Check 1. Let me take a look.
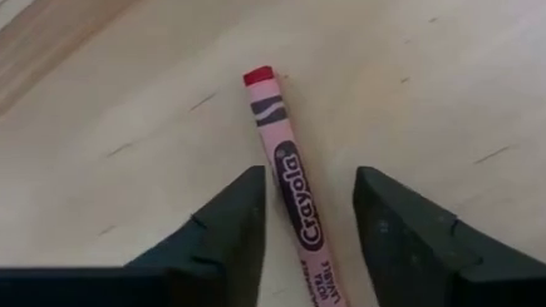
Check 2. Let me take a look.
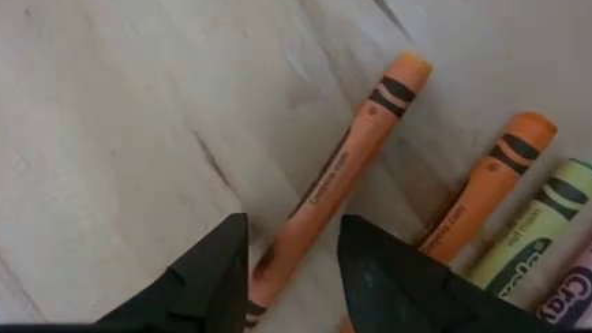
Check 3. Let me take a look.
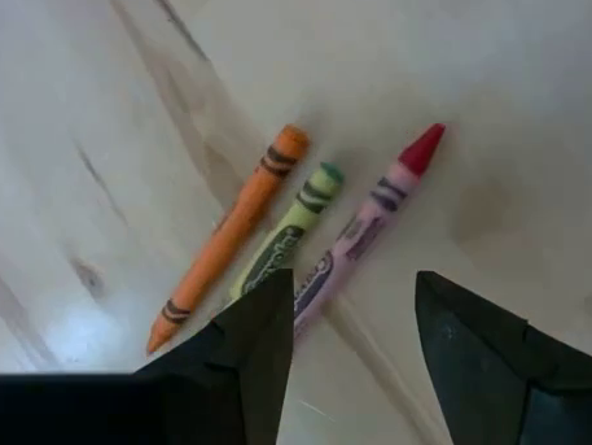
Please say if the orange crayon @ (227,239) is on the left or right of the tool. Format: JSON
{"estimate": "left"}

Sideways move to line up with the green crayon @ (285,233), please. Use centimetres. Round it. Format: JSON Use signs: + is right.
{"right_cm": -2}

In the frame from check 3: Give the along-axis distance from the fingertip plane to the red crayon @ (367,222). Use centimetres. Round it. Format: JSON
{"estimate_cm": 1}

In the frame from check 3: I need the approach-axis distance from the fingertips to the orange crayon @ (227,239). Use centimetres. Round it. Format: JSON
{"estimate_cm": 2}

